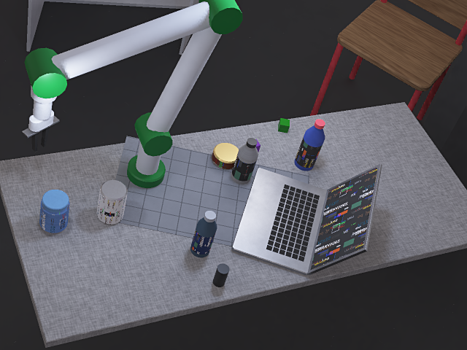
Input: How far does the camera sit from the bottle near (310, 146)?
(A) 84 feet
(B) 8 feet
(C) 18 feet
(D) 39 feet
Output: B
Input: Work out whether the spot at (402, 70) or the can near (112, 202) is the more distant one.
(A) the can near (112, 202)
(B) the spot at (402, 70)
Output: B
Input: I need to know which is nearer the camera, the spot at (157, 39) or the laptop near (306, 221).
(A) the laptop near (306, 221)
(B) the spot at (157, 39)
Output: B
